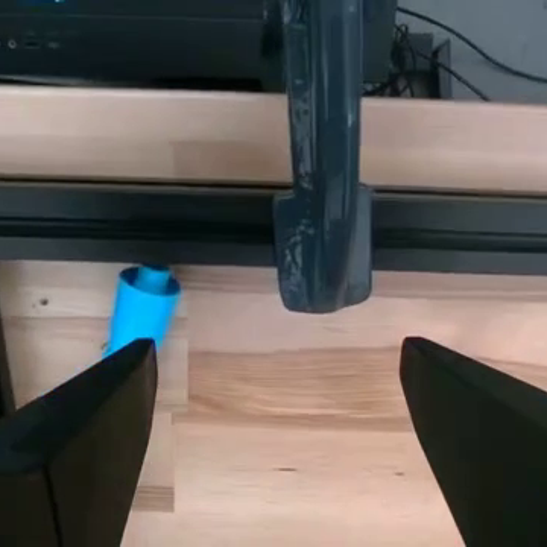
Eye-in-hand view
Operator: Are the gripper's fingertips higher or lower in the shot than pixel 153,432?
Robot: Higher.
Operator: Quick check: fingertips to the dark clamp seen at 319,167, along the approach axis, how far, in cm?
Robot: About 1.2 cm.
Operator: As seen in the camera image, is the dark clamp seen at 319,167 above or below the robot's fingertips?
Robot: Above.
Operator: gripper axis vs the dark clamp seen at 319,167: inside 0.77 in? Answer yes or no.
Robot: No.
